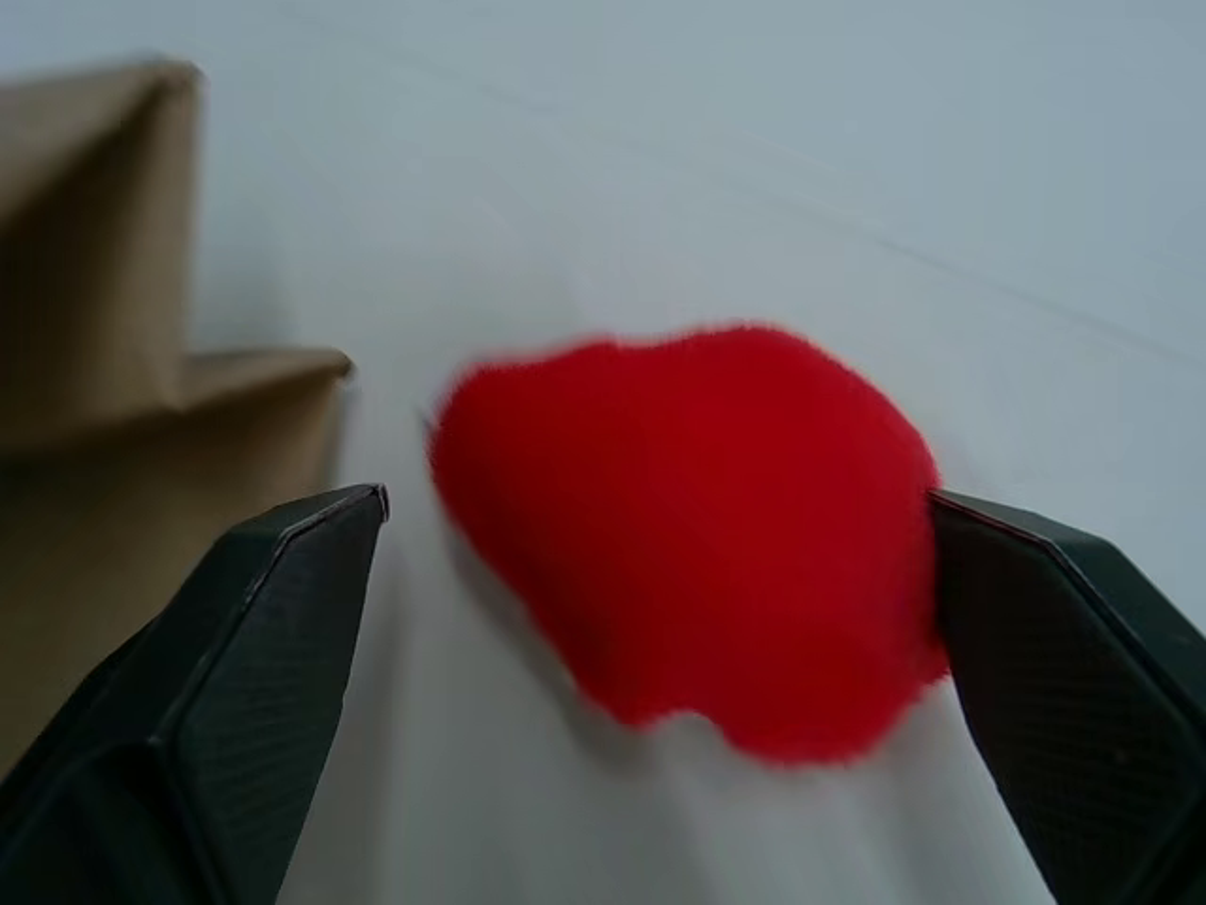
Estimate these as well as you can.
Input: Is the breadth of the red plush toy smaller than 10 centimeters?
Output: yes
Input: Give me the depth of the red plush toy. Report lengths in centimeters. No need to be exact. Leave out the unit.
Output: 9
